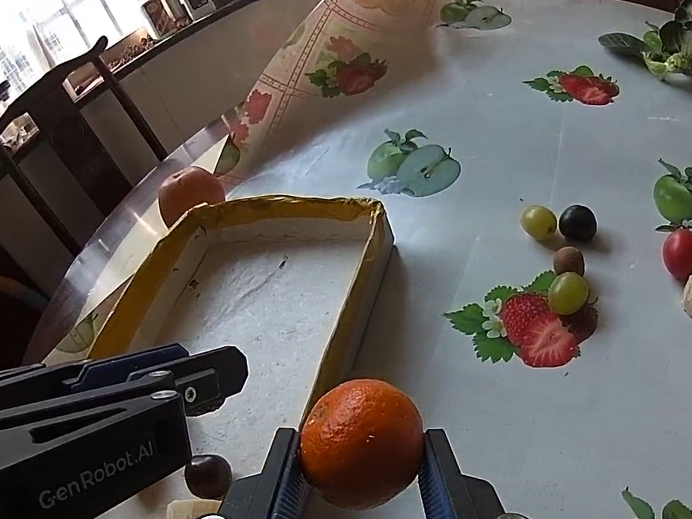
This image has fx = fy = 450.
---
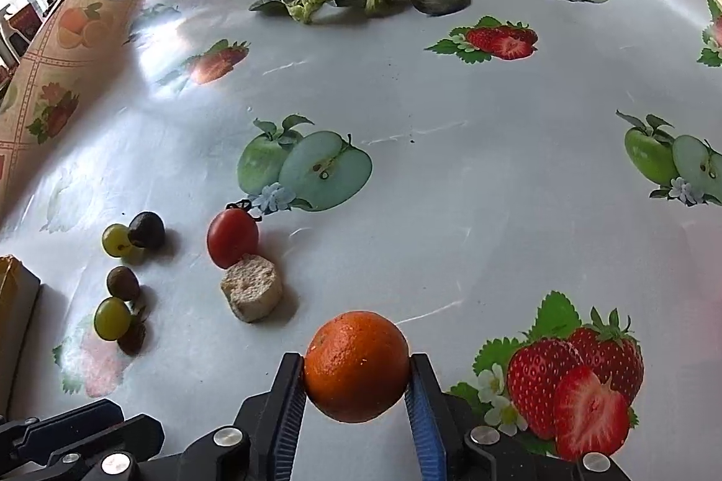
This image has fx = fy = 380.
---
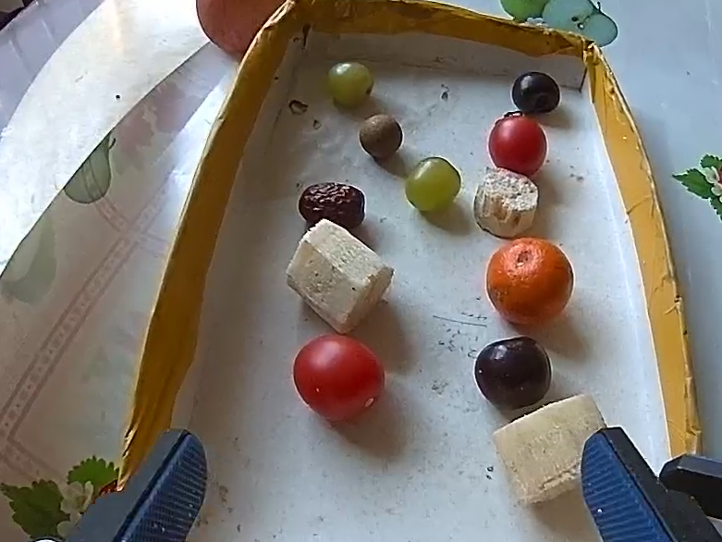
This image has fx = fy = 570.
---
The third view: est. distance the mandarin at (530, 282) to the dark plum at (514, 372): 1.5 in
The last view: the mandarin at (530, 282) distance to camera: 8.6 in
